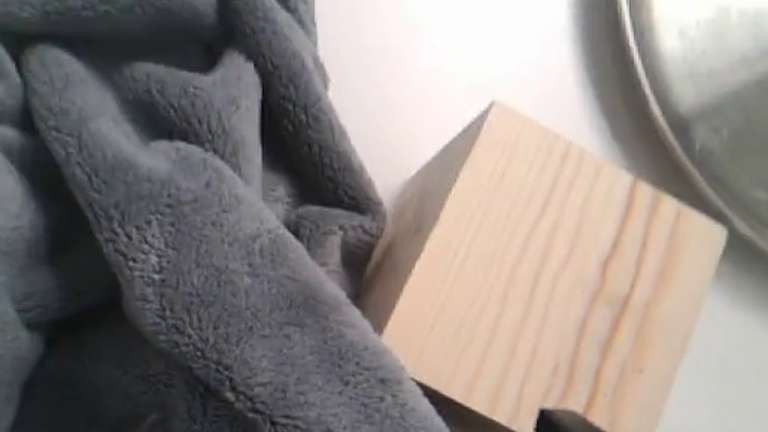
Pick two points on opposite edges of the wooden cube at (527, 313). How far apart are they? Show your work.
True size ≈ 8.0 cm
Endpoints: (479, 412), (604, 161)
Size in pixels = sqrt((604 - 479)^2 + (412 - 161)^2) = 280 px
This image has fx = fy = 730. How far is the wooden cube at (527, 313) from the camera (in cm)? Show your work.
Distance from the camera = focal length * true size / size in pixels = 730 * 8.0 / 280 = 20.9 cm
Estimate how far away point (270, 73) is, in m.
0.230
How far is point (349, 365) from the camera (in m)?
0.187
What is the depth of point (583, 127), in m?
0.298
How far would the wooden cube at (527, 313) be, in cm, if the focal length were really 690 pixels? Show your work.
Distance from the camera = focal length * true size / size in pixels = 690 * 8.0 / 280 = 19.7 cm
